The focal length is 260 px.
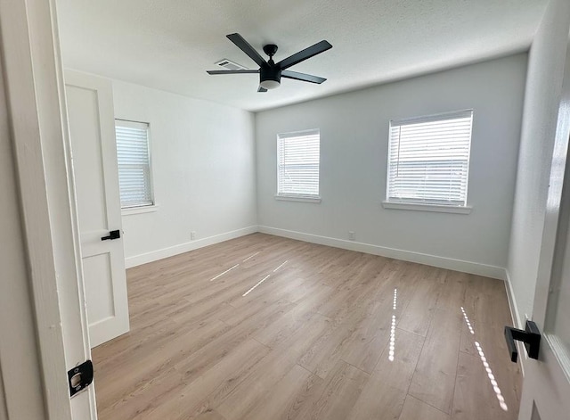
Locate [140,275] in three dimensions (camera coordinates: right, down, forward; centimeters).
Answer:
(-192, 87, 341)

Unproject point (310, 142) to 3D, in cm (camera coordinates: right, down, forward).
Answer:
(48, -127, 484)

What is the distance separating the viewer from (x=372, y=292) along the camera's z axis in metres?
2.88

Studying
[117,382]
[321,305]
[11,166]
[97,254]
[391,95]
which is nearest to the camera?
[11,166]

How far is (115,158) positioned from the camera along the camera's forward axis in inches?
81.9

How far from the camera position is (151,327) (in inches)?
89.4

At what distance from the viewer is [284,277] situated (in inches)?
131

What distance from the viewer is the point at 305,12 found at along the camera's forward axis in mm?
2092

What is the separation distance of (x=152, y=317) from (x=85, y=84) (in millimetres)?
2024

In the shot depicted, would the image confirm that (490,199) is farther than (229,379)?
Yes

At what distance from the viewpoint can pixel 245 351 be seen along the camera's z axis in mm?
1962

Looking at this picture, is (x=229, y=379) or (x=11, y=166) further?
(x=229, y=379)

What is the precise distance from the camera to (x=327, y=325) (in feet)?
7.49

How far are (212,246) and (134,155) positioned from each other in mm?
1953

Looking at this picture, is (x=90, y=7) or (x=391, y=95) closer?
(x=90, y=7)

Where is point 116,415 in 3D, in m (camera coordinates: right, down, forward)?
(-0.96, 1.17, 1.46)

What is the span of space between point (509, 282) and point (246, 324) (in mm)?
2826

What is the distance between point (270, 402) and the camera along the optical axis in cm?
153

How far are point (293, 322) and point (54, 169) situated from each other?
2.23 metres

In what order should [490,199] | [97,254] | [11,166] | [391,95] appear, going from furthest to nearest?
[391,95] > [490,199] > [97,254] > [11,166]

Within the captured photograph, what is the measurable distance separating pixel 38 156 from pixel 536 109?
3.10m

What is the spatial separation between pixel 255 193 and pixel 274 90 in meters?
2.35

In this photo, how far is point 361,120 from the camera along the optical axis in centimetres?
408
